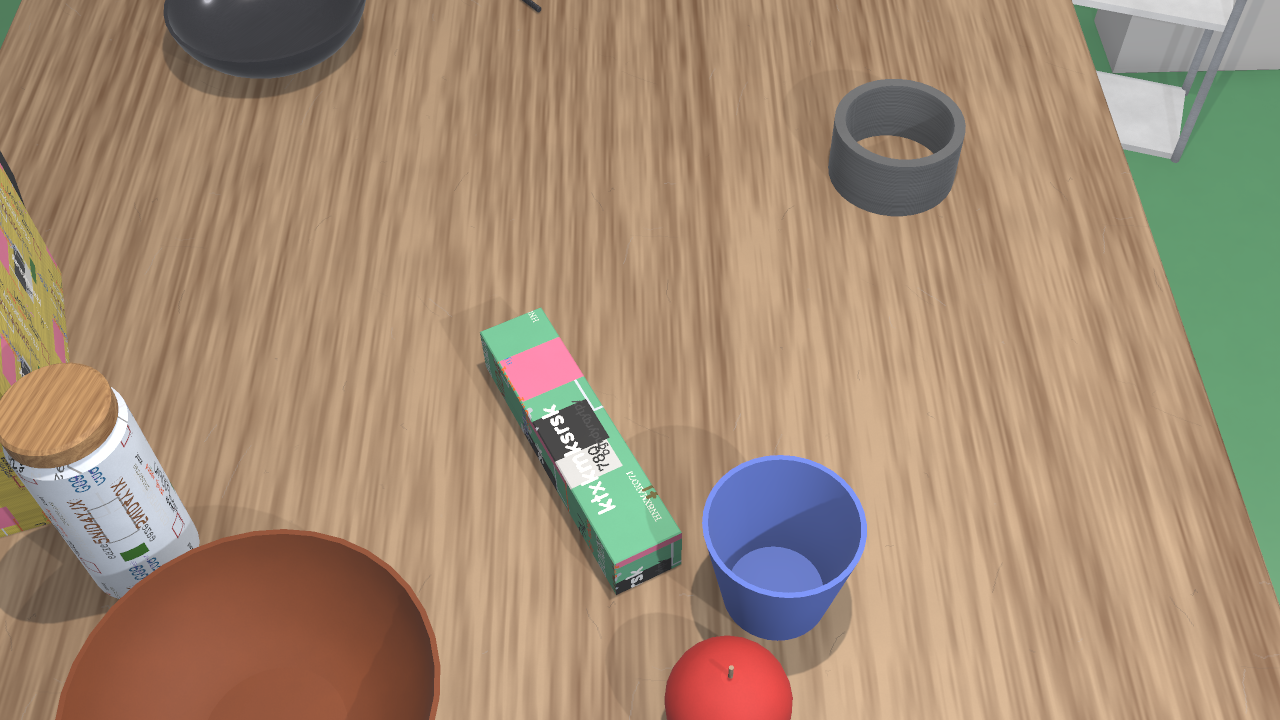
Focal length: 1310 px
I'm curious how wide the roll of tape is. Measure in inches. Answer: 3.4
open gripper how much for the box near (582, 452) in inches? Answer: 1.9
